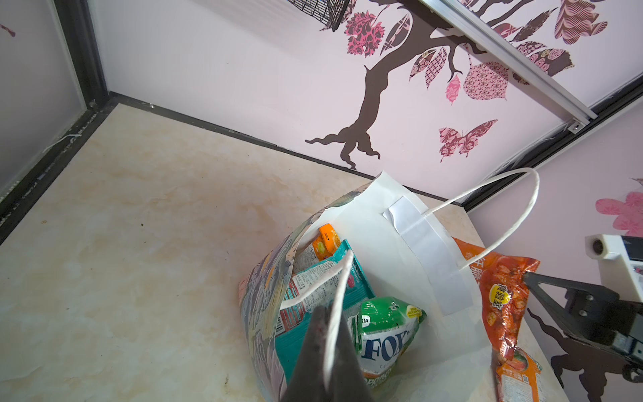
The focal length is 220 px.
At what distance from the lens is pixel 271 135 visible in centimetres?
61.3

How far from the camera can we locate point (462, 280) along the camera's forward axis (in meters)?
0.239

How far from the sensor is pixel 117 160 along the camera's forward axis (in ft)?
1.304

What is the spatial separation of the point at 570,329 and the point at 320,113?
572 millimetres

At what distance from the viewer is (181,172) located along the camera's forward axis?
1.446 feet

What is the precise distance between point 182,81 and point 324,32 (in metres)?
0.322

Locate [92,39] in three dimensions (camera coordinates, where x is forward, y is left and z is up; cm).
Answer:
(40.5, 42.1, 25.6)

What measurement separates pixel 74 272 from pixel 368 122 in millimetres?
630

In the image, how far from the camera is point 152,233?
359 millimetres

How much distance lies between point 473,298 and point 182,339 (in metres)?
0.362

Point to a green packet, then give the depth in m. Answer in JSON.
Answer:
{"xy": [386, 334], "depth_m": 0.215}

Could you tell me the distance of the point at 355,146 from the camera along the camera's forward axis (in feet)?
2.251

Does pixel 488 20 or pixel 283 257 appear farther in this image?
pixel 488 20

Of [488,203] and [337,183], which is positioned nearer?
[337,183]

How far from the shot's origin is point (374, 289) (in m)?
0.327

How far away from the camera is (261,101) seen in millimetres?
546

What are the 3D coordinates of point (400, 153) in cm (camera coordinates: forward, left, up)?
(73.1, -24.4, 11.4)

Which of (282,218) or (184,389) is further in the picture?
(282,218)

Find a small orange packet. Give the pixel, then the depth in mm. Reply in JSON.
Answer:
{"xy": [327, 240], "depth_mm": 333}

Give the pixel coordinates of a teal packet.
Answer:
(328, 289)
